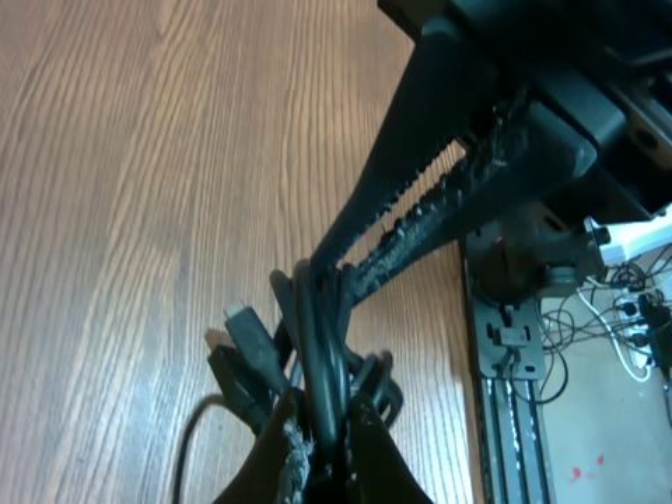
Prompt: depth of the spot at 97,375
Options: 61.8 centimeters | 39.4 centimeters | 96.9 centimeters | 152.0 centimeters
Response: 39.4 centimeters

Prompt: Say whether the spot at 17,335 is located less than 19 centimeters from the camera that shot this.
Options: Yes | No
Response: No

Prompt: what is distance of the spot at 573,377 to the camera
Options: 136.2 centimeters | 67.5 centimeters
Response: 136.2 centimeters

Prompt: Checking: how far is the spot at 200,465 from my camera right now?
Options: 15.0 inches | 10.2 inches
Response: 15.0 inches

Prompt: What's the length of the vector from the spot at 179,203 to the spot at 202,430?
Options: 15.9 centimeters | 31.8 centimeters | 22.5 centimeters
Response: 22.5 centimeters

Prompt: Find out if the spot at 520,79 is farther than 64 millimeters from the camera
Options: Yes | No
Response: Yes

